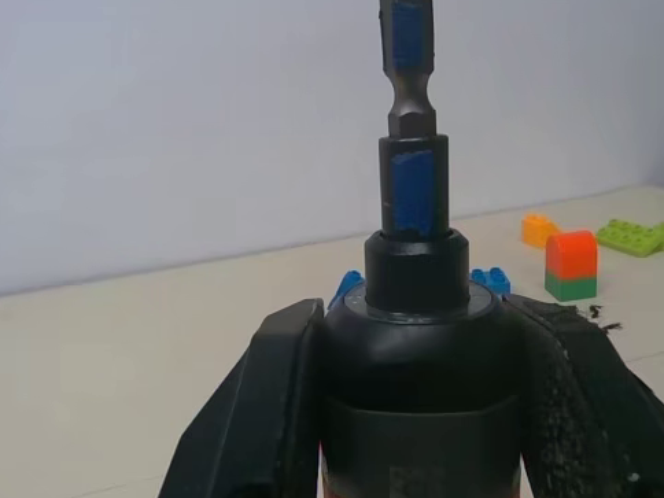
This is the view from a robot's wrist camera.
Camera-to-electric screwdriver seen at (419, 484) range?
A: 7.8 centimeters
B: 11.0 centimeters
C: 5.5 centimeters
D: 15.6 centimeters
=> A
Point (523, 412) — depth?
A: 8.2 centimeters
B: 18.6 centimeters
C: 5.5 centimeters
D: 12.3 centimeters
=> A
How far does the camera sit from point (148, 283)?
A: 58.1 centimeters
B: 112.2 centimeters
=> A
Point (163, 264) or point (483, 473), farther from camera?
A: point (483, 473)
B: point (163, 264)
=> B
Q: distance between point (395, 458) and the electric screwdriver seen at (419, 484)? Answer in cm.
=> 0.5 centimeters.
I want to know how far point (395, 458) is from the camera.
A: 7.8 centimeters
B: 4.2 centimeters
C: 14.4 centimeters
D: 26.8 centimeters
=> A
